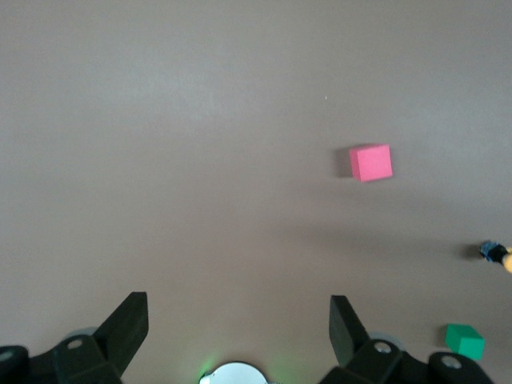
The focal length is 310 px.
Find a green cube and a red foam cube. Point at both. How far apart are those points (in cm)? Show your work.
Green cube: at (462, 340), depth ~ 64.9 cm
Red foam cube: at (370, 160), depth ~ 57.7 cm
Difference across the image ~ 43.3 cm
Depth difference = 64.9 - 57.7 = 7.2 cm
Straight-line distance = sqrt(difference across the image**2 + depth difference**2) = sqrt(43.3**2 + 7.2**2) = 43.9 cm
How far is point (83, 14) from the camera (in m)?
0.606
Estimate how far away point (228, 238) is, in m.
0.683
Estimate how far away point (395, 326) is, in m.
0.705
